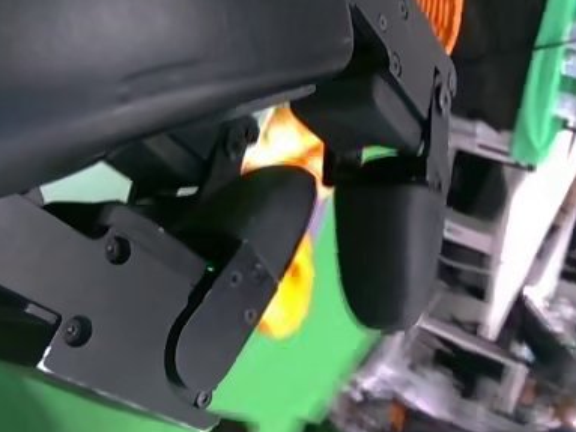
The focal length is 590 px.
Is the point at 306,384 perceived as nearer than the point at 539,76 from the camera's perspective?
Yes

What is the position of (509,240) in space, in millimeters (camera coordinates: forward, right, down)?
(1345, 521, 57)

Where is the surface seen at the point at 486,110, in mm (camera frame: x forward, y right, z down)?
(1091, 376, -200)

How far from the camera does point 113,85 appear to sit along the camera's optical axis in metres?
0.064

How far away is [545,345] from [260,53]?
6.374 ft

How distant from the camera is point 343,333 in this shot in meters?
0.779

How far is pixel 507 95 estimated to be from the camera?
3.416 ft

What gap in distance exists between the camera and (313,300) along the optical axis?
66.7 centimetres

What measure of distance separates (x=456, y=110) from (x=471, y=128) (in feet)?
0.154

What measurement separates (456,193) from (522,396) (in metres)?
1.927

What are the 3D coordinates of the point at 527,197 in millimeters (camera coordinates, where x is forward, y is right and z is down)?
(1289, 542, -42)

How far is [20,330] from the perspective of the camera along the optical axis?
87 millimetres

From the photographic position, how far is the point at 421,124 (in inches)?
5.02

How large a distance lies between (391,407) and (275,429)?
276.3 centimetres

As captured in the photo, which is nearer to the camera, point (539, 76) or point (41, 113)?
point (41, 113)

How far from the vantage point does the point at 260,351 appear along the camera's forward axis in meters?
0.612

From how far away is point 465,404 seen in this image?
3038 mm

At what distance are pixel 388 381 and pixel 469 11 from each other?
8.646 feet

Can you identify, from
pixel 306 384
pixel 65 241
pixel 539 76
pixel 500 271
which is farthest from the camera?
pixel 500 271

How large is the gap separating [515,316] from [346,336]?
125.7 centimetres

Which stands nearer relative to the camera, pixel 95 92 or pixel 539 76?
pixel 95 92

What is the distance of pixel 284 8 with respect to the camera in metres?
0.082

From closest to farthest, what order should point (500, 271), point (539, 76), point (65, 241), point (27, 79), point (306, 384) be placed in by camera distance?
1. point (27, 79)
2. point (65, 241)
3. point (306, 384)
4. point (539, 76)
5. point (500, 271)
